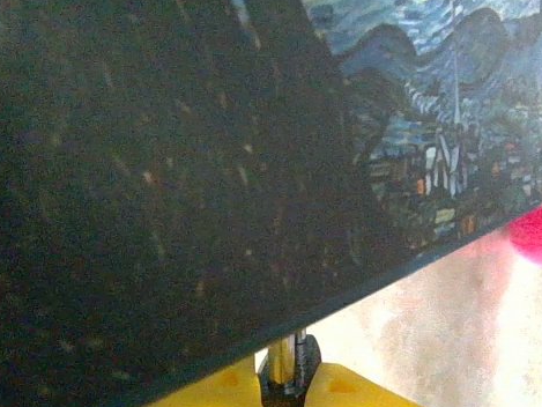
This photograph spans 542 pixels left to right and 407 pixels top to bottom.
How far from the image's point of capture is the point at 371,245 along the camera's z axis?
7.0cm

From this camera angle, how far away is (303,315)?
6.2 centimetres

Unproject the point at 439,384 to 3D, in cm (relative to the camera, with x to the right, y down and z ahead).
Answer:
(10.0, 10.7, 26.1)

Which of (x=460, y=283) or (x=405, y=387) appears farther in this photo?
(x=460, y=283)

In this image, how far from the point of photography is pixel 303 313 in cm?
6.2

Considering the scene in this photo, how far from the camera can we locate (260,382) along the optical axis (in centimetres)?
8.1

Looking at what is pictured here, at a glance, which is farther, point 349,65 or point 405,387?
point 405,387

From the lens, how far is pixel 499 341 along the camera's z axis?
1.102 feet

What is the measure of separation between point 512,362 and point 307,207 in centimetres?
38.1

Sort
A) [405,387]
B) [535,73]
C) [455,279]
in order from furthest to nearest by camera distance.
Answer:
[455,279] → [405,387] → [535,73]

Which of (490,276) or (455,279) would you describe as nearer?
(455,279)

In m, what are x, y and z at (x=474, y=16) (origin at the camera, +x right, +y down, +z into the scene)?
(0.040, -0.037, 0.089)

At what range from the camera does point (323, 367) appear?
0.086m

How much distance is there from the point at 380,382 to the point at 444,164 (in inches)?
6.38

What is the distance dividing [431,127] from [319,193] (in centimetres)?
3.0

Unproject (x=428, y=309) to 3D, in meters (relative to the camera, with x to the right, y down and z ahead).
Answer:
(0.087, 0.058, 0.246)

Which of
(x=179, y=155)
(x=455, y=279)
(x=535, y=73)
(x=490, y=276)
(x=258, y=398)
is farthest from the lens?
(x=490, y=276)

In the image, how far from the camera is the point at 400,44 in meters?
0.072

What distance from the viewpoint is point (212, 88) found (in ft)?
0.172

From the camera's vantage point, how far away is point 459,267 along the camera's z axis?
274mm

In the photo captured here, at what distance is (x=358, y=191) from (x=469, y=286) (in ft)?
0.835

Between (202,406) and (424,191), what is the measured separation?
0.170ft

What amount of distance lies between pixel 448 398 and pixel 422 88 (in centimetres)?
25.4
